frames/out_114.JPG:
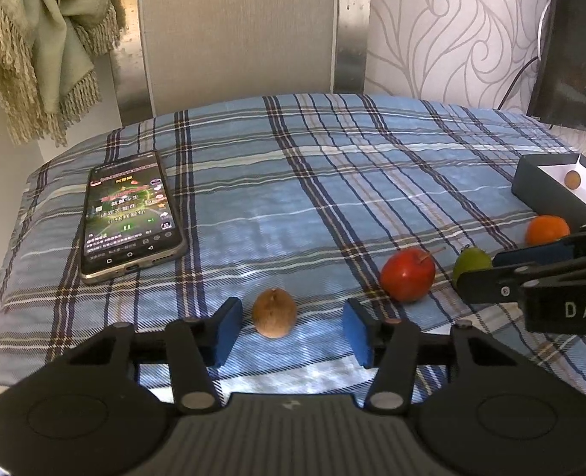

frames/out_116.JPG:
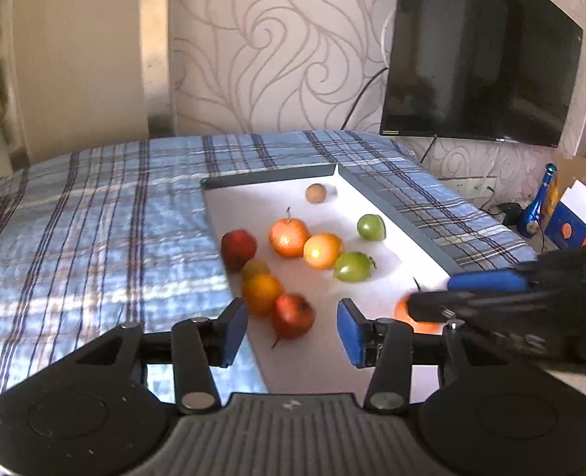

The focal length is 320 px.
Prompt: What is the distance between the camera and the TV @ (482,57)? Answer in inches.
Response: About 24.6 inches

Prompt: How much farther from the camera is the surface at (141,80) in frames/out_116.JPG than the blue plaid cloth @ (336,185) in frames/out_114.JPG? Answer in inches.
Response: 9.2 inches

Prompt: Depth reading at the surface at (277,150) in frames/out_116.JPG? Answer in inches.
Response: About 20.4 inches

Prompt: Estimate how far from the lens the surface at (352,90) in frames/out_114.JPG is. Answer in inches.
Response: About 18.8 inches

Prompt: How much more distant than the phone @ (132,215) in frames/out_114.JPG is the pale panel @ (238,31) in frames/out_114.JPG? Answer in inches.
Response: About 6.5 inches

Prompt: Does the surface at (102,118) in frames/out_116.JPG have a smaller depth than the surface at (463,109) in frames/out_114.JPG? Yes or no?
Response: No

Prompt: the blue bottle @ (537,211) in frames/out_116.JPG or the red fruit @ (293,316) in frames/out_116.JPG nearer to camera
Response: The red fruit

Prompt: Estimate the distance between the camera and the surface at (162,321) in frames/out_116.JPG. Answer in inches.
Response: About 9.1 inches

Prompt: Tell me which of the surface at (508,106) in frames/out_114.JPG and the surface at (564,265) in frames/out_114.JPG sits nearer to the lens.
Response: The surface at (564,265) in frames/out_114.JPG

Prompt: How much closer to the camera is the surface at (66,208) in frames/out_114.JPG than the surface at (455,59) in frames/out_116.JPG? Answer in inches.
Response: 14.8 inches

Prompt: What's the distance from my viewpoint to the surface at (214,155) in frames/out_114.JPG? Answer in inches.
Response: About 11.9 inches

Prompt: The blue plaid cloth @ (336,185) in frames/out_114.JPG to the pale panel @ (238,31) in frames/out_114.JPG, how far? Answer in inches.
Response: About 11.9 inches

